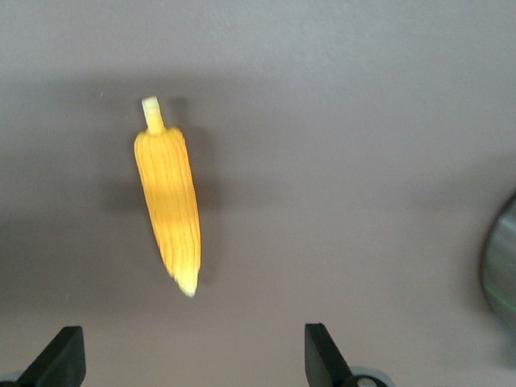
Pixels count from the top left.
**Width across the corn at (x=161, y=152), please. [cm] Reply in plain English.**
Width-wise, the corn at (x=161, y=152) comes in at 4.6 centimetres.

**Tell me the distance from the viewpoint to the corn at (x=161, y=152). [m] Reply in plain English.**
From where the picture was taken, the corn at (x=161, y=152) is about 0.334 metres away.

